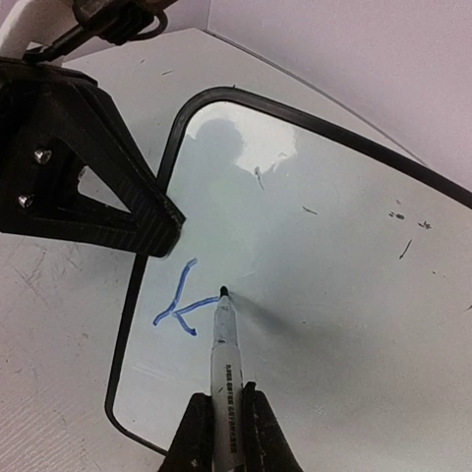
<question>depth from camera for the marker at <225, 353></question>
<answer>Estimated at 100 mm.</answer>
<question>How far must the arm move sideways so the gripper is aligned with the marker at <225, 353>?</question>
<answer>2 mm to the left, approximately.</answer>
